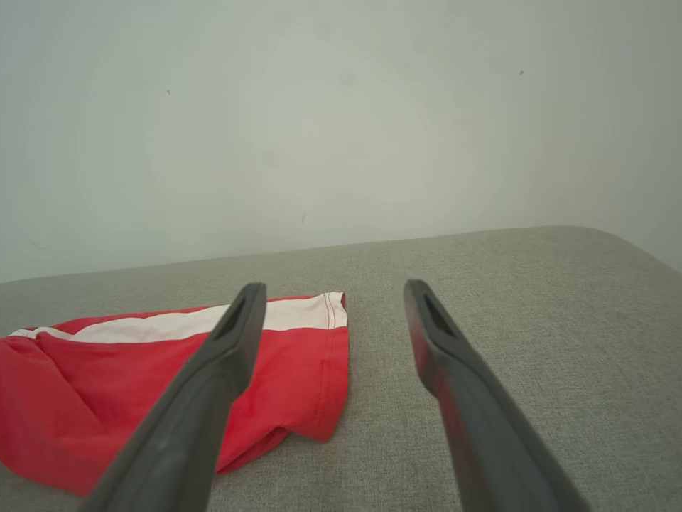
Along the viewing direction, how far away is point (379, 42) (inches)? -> approx. 19.8 in
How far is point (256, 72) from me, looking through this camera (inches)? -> approx. 20.9 in
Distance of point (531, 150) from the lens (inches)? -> approx. 21.7 in
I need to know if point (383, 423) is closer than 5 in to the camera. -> no
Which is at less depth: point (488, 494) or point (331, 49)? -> point (488, 494)
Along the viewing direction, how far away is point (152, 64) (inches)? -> approx. 21.1 in
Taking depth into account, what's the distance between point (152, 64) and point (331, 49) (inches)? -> approx. 11.0 in
